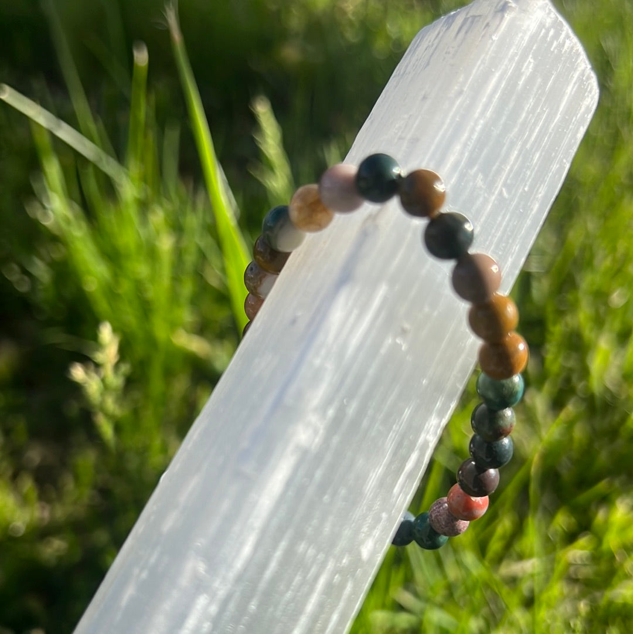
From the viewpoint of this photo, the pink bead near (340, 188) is 16 cm away.
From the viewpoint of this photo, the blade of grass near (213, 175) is 25 cm away.
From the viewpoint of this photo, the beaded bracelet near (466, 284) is 16 cm away.
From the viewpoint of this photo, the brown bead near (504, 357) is 16 cm away.
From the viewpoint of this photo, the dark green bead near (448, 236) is 15 cm away.
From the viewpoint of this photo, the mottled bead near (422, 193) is 15 cm away.
